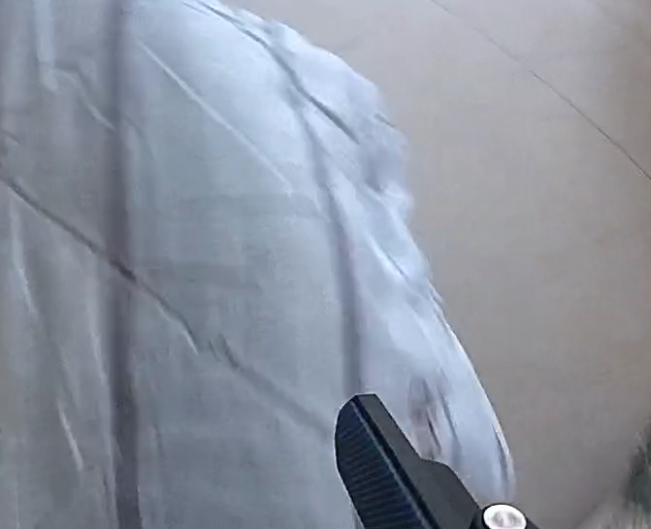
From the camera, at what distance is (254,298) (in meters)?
0.176

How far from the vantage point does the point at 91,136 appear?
0.622ft

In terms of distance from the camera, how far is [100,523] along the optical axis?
0.161 meters

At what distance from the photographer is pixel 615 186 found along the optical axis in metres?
0.907

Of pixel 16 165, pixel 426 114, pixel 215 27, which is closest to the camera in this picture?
pixel 16 165

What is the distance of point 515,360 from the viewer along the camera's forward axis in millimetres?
871

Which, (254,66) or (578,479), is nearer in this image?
(254,66)

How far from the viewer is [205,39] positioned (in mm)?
206

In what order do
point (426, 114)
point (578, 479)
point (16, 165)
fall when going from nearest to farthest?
point (16, 165)
point (578, 479)
point (426, 114)

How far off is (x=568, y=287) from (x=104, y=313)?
0.841m

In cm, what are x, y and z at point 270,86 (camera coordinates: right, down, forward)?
(-1.8, -6.4, 20.9)

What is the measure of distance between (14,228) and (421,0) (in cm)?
98.8

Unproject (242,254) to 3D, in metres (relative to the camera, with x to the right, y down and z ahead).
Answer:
(-0.025, -0.003, 0.179)

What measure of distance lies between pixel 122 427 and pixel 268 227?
75mm

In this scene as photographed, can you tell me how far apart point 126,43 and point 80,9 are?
31mm

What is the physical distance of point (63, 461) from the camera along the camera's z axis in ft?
0.547

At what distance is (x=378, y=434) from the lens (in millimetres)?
105

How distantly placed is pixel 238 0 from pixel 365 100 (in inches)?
34.17

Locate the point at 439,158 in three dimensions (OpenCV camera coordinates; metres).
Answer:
(0.188, -0.165, 0.948)

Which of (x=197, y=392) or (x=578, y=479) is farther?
(x=578, y=479)

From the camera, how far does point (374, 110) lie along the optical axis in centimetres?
32.3

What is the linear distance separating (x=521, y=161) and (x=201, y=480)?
2.882 ft

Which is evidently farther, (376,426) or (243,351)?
(243,351)
